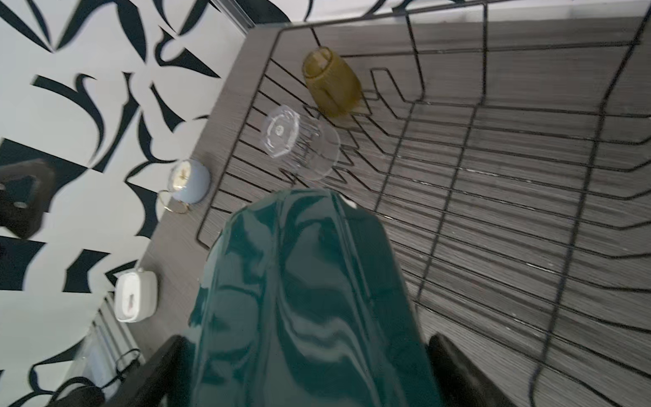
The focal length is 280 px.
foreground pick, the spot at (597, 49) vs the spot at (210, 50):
spot at (597, 49)
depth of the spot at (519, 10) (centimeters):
39.1
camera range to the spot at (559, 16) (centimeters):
36.5
